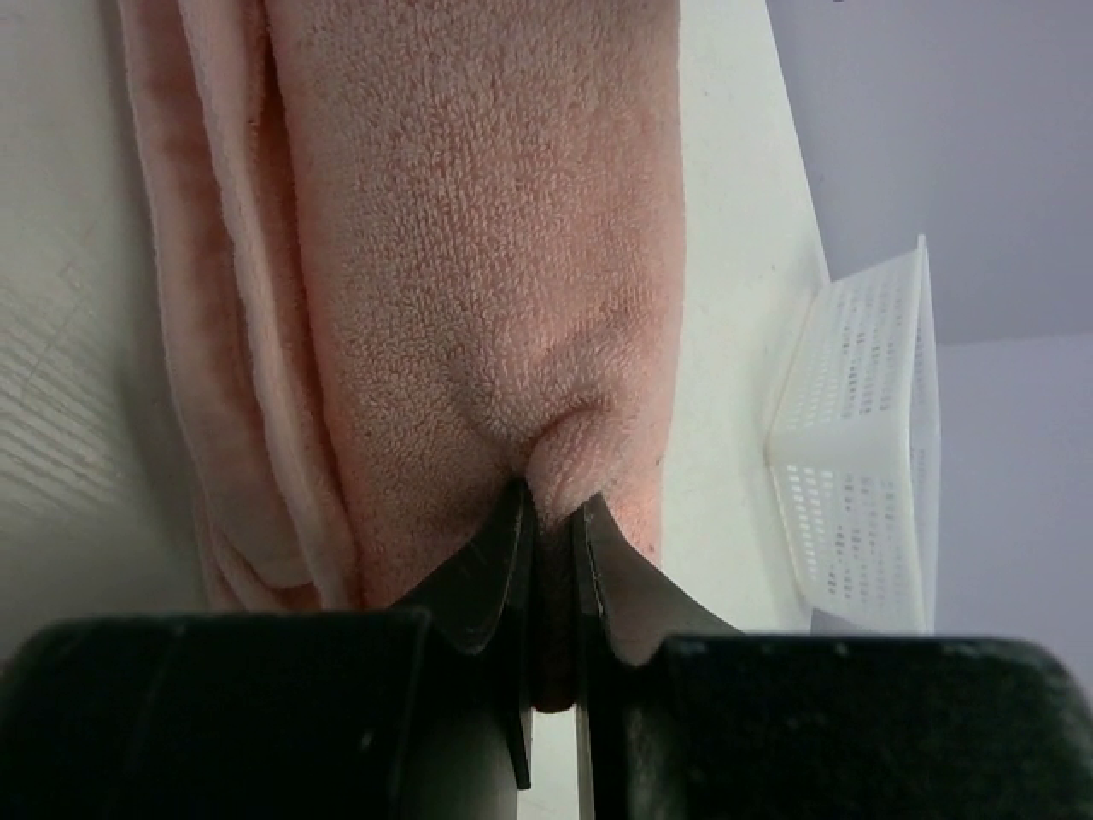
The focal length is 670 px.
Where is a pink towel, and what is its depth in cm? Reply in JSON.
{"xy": [415, 197], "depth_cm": 12.6}
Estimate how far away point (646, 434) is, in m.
0.143
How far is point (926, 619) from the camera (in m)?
0.527
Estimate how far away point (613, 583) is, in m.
0.092
